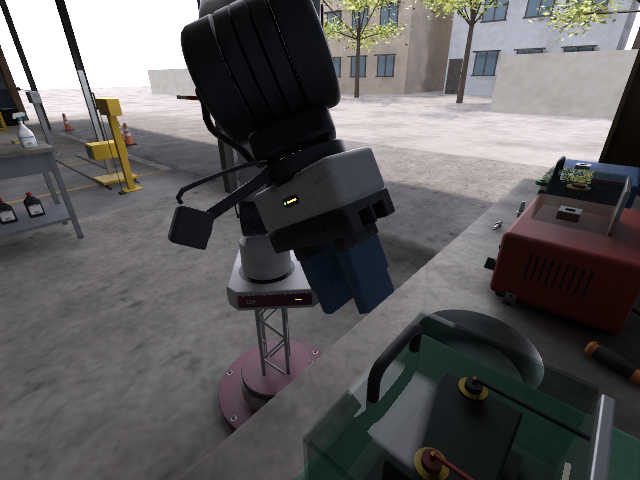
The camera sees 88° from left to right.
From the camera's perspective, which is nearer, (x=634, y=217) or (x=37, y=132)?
(x=634, y=217)

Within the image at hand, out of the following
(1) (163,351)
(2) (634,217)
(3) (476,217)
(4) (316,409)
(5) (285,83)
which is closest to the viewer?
(5) (285,83)

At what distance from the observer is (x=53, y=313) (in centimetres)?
214.7

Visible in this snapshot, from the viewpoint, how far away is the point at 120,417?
1.485 metres

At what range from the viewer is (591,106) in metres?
10.608

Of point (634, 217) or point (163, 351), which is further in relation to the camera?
point (163, 351)

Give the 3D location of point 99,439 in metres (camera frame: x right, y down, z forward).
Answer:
(-0.929, 0.841, 1.396)

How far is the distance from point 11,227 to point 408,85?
2524.1 centimetres

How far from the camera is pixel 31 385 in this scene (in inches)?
64.79

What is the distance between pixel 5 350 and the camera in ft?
6.102

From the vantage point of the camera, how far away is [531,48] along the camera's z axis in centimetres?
1929.1

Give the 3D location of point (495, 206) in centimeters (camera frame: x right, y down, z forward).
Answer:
(75.0, -14.3, 141.6)

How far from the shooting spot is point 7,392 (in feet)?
5.285

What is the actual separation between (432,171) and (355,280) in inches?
208.09

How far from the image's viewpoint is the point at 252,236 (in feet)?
3.874

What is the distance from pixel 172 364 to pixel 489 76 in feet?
84.137

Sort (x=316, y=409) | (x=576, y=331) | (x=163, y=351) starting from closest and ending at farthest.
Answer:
(x=316, y=409) → (x=576, y=331) → (x=163, y=351)

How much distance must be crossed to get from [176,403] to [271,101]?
1695 mm

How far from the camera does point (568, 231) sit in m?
0.771

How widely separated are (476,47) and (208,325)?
25.756 m

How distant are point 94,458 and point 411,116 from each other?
40.307ft

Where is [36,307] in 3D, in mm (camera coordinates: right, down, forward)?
(-1888, 450, 2206)
